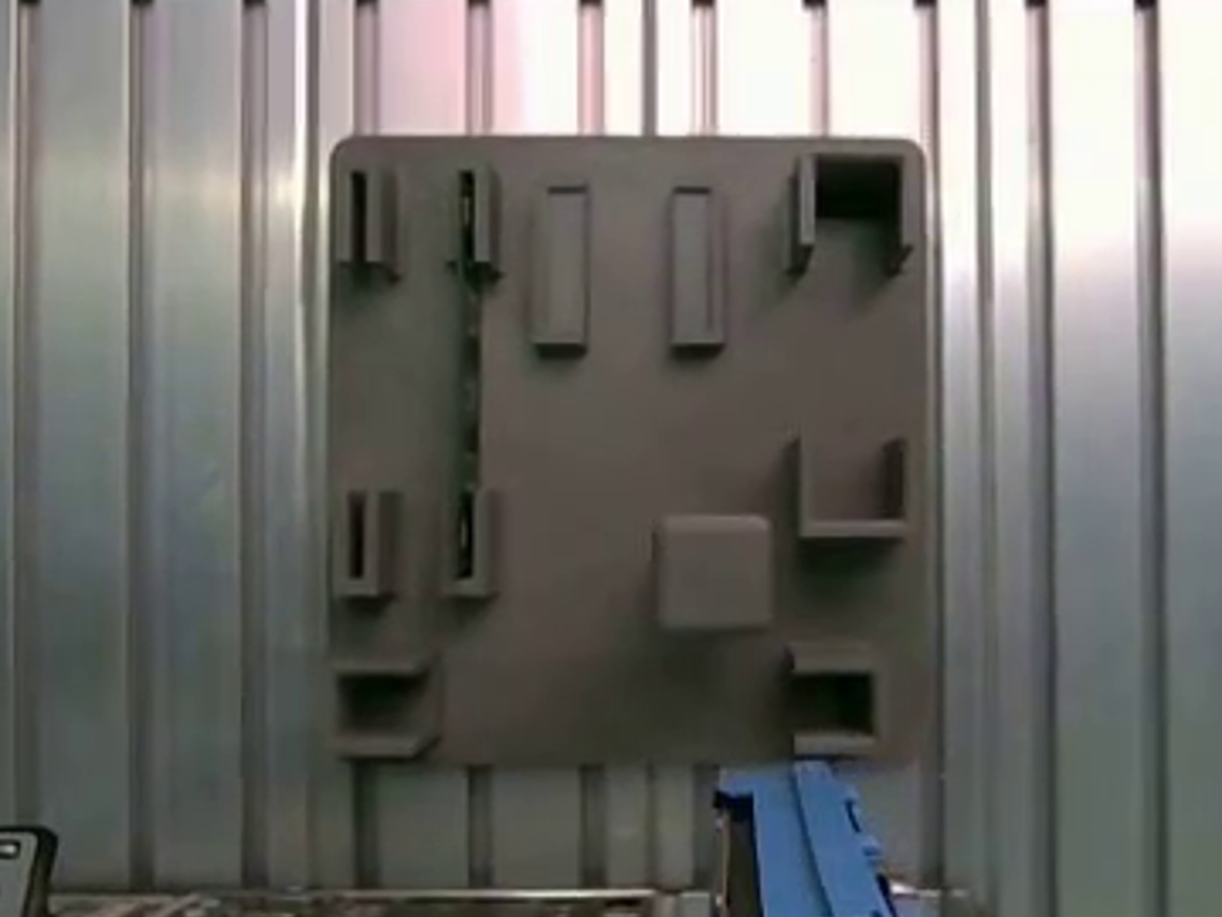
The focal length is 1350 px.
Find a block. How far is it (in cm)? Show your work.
Pixel: (714, 575)
Edge pixels: (656, 573), (772, 573)
Size in pixels = 772 - 656 = 116 px
Physical size ~ 2.8 cm
Depth = focal length * physical size / size in pixels = 1350 * 2.8 / 116 = 32.6 cm
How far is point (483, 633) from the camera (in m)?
0.459
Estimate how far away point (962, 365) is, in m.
0.475
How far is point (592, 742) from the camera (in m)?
0.462
